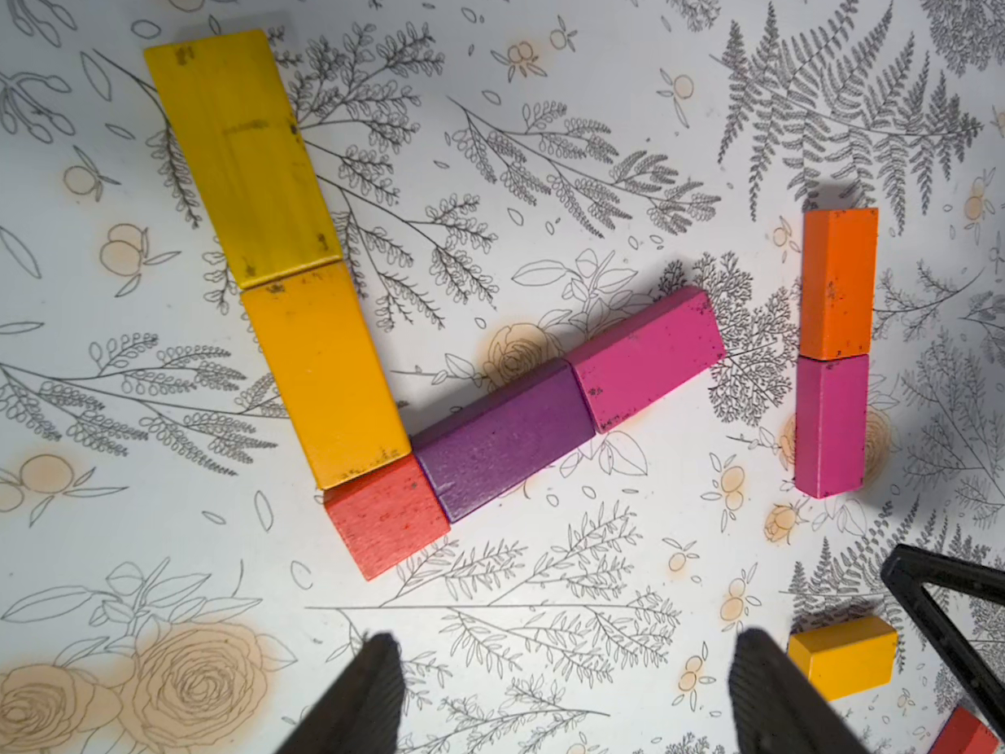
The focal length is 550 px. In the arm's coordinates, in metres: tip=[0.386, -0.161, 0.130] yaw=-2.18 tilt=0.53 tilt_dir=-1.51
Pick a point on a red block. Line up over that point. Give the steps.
Red block: at (387, 515)
Spot straight below the gripper: (440, 468)
Offset right in the picture ≈ -0.017 m
Offset up in the picture ≈ -0.012 m
Picture right, in the arm's axes = (cos(yaw), sin(yaw)) = (cos(-2.18), sin(-2.18)) = (-0.572, -0.820)
Picture up, in the arm's axes = (-sin(yaw), cos(yaw)) = (0.820, -0.572)
Move = offset right × picture right + offset up × picture up = -0.017 × (-0.572, -0.820) + (-0.012) × (0.820, -0.572) = (0.000, 0.021) m
Target = tip + move = (0.386, -0.161) + (0.000, 0.021) = (0.386, -0.140) m
Distance to move = √(0.000² + 0.021²) = 0.021 m
Lined up already (within 0.02 m)? 0.021 ≥ 0.02, so no
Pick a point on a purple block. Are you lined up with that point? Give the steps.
Purple block: at (504, 440)
Spot straight below the gripper: (440, 468)
Offset right in the picture ≈ 0.023 m
Offset up in the picture ≈ 0.006 m
Picture right, in the arm's axes = (cos(yaw), sin(yaw)) = (cos(-2.18), sin(-2.18)) = (-0.572, -0.820)
Picture up, in the arm's axes = (-sin(yaw), cos(yaw)) = (0.820, -0.572)
Move = offset right × picture right + offset up × picture up = 0.023 × (-0.572, -0.820) + 0.006 × (0.820, -0.572) = (-0.008, -0.022) m
Target = tip + move = (0.386, -0.161) + (-0.008, -0.022) = (0.378, -0.183) m
Distance to move = √((-0.008)² + (-0.022)²) = 0.023 m
Lined up (within 0.02 m)? 0.023 ≥ 0.02, so no
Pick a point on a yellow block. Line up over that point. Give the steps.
Yellow block: at (245, 155)
Spot straight below the gripper: (440, 468)
Offset right in the picture ≈ -0.049 m
Offset up in the picture ≈ 0.089 m
Picture right, in the arm's axes = (cos(yaw), sin(yaw)) = (cos(-2.18), sin(-2.18)) = (-0.572, -0.820)
Picture up, in the arm's axes = (-sin(yaw), cos(yaw)) = (0.820, -0.572)
Move = offset right × picture right + offset up × picture up = -0.049 × (-0.572, -0.820) + 0.089 × (0.820, -0.572) = (0.101, -0.011) m
Target = tip + move = (0.386, -0.161) + (0.101, -0.011) = (0.487, -0.172) m
Distance to move = √(0.101² + (-0.011)²) = 0.102 m
Lined up already (within 0.02 m)? 0.102 ≥ 0.02, so no
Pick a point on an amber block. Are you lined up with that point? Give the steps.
Amber block: at (326, 375)
Spot straight below the gripper: (440, 468)
Offset right in the picture ≈ -0.032 m
Offset up in the picture ≈ 0.032 m
Picture right, in the arm's axes = (cos(yaw), sin(yaw)) = (cos(-2.18), sin(-2.18)) = (-0.572, -0.820)
Picture up, in the arm's axes = (-sin(yaw), cos(yaw)) = (0.820, -0.572)
Move = offset right × picture right + offset up × picture up = -0.032 × (-0.572, -0.820) + 0.032 × (0.820, -0.572) = (0.045, 0.008) m
Target = tip + move = (0.386, -0.161) + (0.045, 0.008) = (0.431, -0.153) m
Distance to move = √(0.045² + 0.008²) = 0.046 m
Lined up (within 0.02 m)? 0.046 ≥ 0.02, so no
